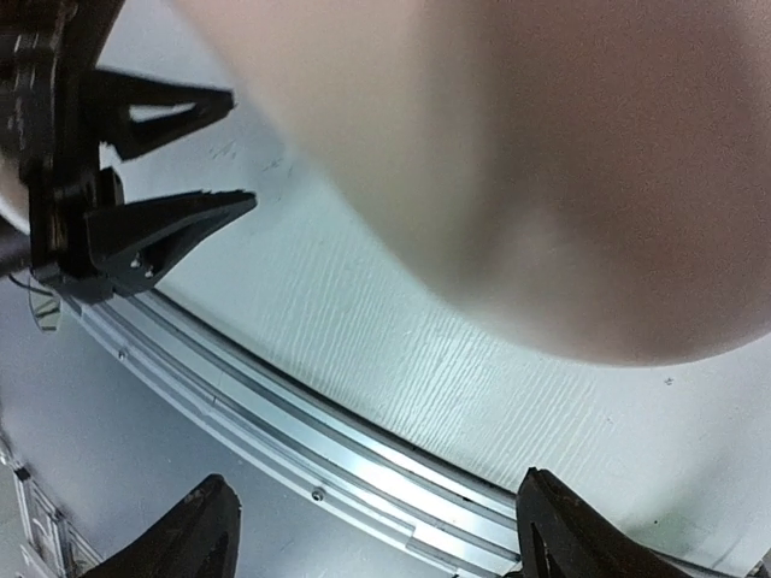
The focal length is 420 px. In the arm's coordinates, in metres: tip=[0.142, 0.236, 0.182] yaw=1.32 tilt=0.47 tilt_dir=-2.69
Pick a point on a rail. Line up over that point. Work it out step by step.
Rail: at (313, 458)
Going straight down, the gripper lands at: (467, 336)
Error right in the image ≈ -0.116 m
Error up in the image ≈ -0.106 m
Image right, in the arm's axes = (cos(yaw), sin(yaw)) = (cos(1.32), sin(1.32)) = (0.248, 0.969)
Image up, in the arm's axes = (-sin(yaw), cos(yaw)) = (-0.969, 0.248)
Move = error right × image right + error up × image up = -0.116 × (0.248, 0.969) + (-0.106) × (-0.969, 0.248) = (0.074, -0.139) m
Goal = tip + move = (0.142, 0.236) + (0.074, -0.139) = (0.216, 0.097) m
Distance to move = √(0.074² + (-0.139)²) = 0.157 m
Lined up before moving (within 0.02 m)? 0.157 ≥ 0.02, so no
